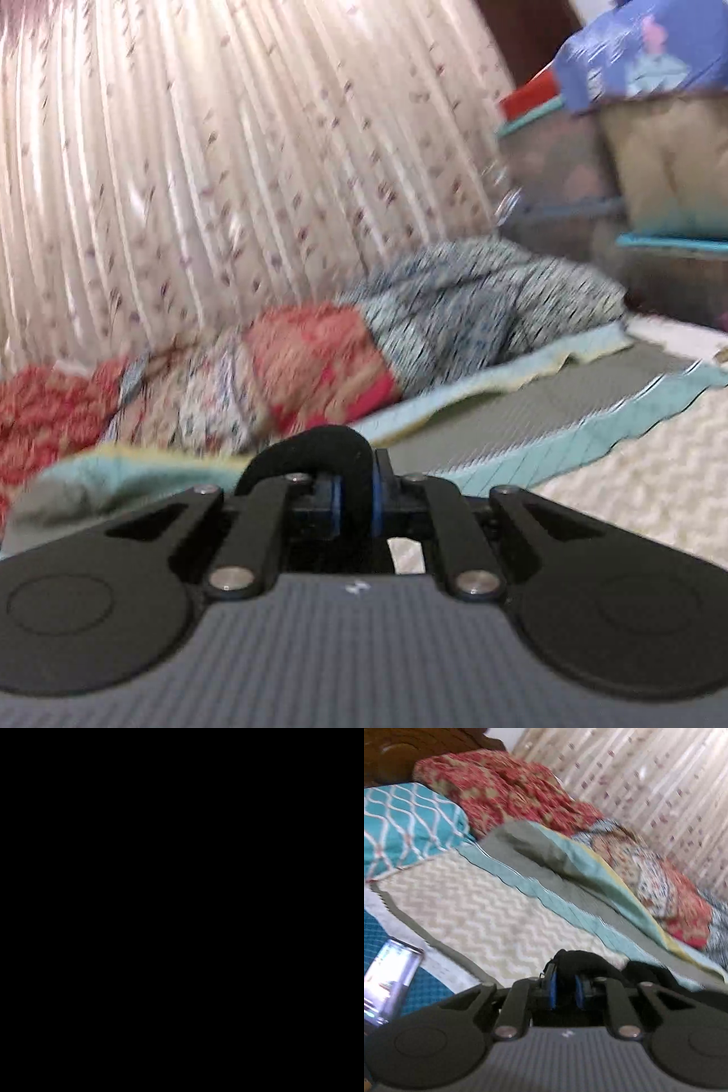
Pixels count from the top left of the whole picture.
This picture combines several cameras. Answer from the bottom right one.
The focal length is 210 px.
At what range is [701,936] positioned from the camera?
2.190 feet

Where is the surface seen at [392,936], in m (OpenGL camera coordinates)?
(-0.254, -0.040, -0.272)

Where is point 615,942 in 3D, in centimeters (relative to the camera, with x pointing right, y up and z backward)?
(18.4, -8.7, -52.3)

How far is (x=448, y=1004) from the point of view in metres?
0.07

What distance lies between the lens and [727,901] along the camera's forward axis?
112.5cm

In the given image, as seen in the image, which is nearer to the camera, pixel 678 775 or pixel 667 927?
pixel 667 927

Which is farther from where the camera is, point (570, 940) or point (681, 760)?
point (681, 760)

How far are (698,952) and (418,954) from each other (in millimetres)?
907

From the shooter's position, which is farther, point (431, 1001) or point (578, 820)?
point (578, 820)

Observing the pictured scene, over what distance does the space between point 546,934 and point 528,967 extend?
0.359ft

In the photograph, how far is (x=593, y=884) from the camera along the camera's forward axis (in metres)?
0.68

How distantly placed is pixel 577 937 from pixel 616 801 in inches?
42.11

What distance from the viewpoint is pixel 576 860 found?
0.69 metres

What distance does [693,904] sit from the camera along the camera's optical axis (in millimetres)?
673

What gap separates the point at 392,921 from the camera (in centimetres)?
29.3

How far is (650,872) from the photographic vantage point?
2.386 ft

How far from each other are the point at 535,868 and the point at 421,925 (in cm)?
43.8
